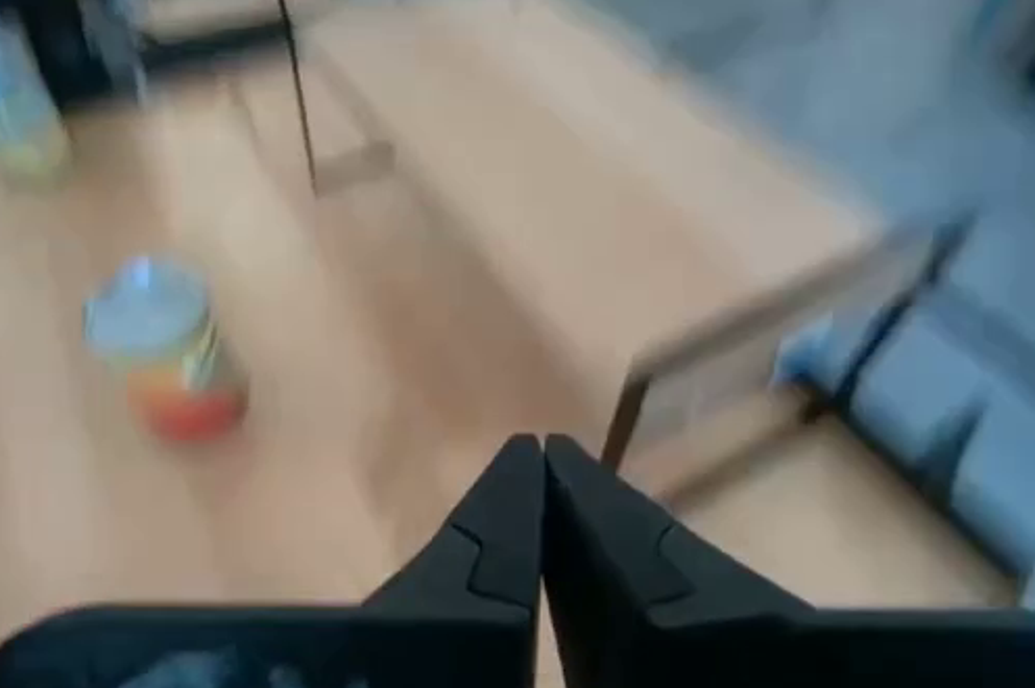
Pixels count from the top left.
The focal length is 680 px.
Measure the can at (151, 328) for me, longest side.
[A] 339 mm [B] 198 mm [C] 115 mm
C
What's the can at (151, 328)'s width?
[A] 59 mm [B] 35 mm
A
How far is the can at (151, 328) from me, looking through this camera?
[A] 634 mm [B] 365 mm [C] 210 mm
B
